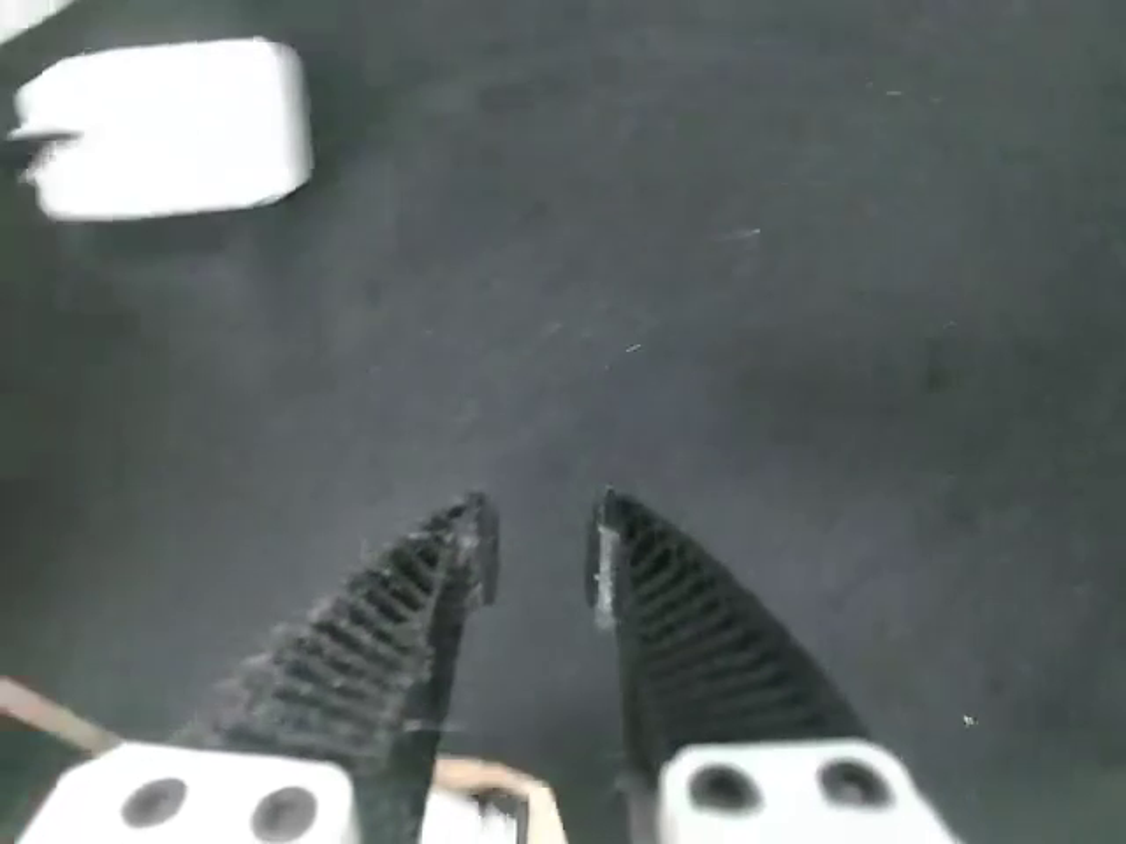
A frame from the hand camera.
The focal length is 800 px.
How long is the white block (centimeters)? Approximately 6.0 cm
